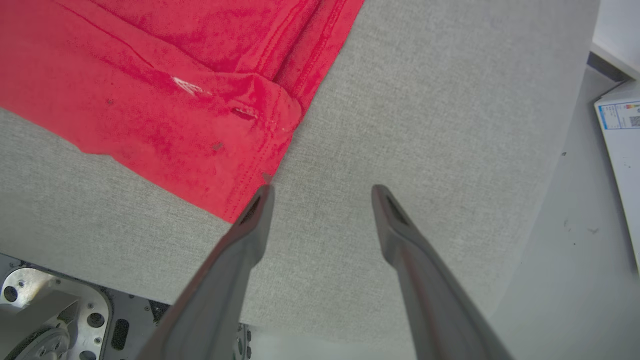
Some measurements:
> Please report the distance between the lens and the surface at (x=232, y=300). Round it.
about 0.07 m
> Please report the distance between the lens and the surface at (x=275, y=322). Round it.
about 0.21 m
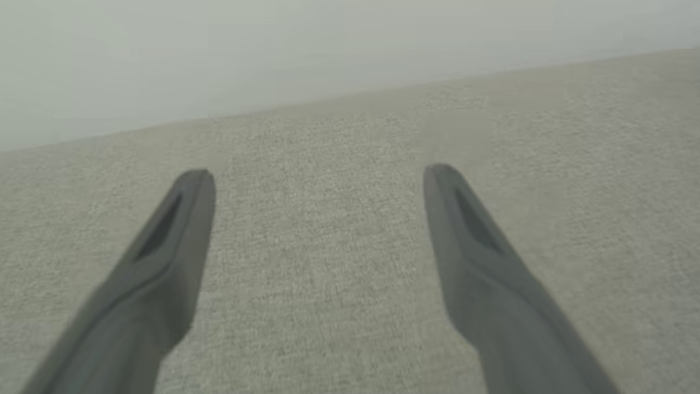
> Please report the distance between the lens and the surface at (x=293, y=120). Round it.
about 0.34 m
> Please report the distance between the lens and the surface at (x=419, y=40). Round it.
about 0.55 m
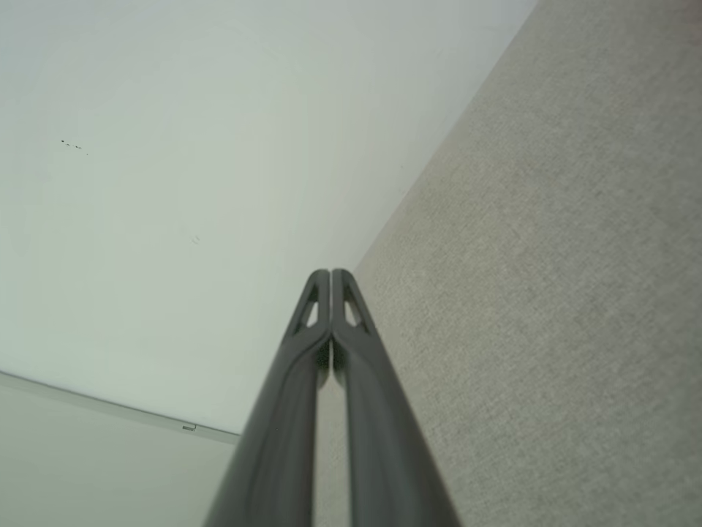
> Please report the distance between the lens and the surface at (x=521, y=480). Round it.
about 0.17 m
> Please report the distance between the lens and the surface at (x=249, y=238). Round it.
about 0.70 m
